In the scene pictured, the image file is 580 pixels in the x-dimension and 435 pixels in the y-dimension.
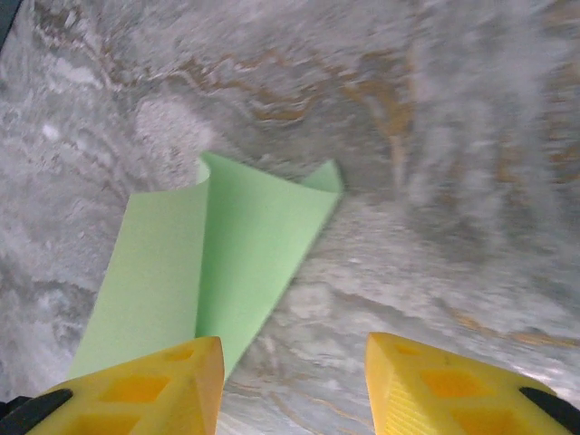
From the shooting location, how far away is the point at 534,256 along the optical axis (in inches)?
3.91

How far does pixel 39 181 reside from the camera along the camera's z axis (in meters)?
0.329

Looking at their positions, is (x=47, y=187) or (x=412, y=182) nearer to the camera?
(x=412, y=182)

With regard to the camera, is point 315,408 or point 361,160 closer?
point 361,160

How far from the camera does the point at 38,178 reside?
0.328 metres

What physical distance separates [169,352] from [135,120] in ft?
0.565

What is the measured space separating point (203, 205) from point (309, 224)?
0.067 meters

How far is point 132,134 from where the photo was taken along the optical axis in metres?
0.216

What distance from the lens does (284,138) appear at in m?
0.146

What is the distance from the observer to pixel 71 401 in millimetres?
61

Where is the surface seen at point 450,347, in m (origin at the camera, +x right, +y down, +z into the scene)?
(0.054, 0.044, 0.118)

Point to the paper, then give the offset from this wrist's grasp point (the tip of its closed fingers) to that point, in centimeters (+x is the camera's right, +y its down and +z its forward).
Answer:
(227,263), offset (-3.4, -1.2, 8.7)

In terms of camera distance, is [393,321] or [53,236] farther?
[53,236]

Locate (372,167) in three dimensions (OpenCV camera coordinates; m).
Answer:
(0.028, -0.018, 0.125)

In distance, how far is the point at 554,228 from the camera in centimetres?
9.5

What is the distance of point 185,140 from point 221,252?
0.062 m

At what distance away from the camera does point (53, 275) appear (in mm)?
350

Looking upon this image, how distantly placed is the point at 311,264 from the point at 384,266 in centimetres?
3.3
